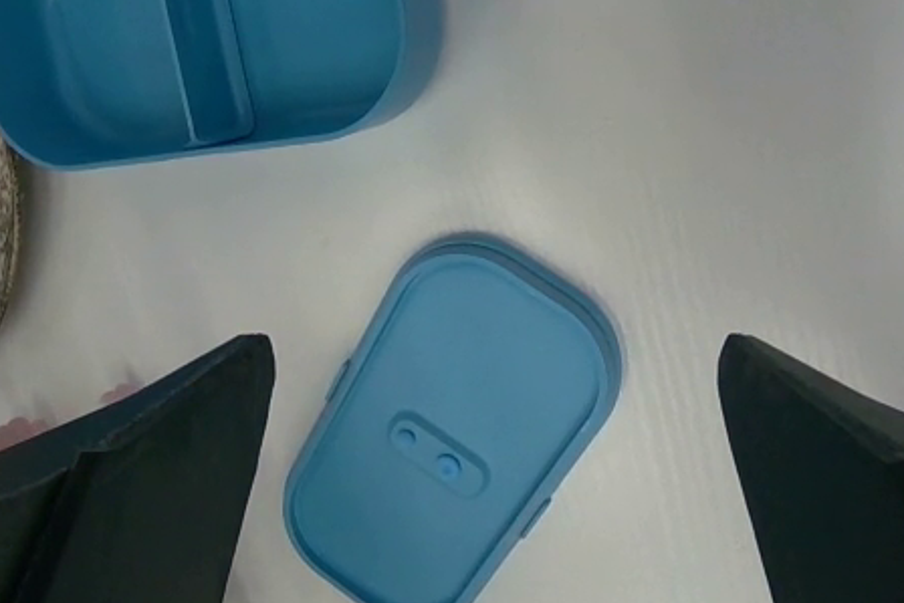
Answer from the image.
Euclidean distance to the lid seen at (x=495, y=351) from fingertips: 17 cm
